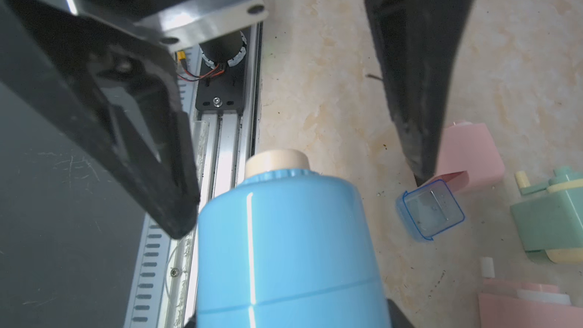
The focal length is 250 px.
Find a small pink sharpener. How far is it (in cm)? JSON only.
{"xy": [469, 166], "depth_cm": 26.1}
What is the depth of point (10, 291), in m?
0.302
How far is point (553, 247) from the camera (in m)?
0.242
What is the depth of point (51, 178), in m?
0.340
